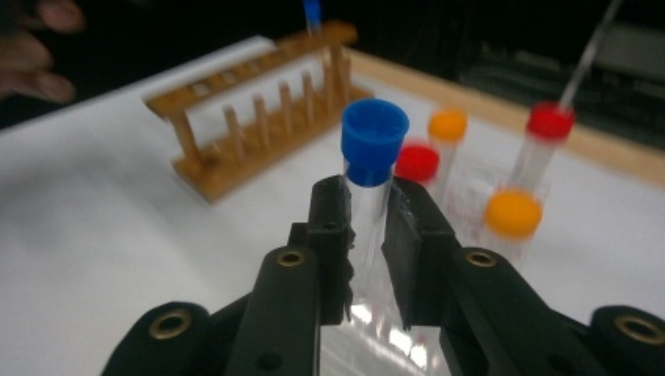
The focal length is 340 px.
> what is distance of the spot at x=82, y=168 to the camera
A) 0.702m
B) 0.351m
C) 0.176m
B
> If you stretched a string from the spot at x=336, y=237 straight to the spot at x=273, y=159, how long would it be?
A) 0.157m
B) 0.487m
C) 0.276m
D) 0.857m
C
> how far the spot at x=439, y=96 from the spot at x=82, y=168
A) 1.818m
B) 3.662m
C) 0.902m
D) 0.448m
D
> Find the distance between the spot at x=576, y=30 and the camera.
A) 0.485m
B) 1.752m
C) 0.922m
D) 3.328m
B
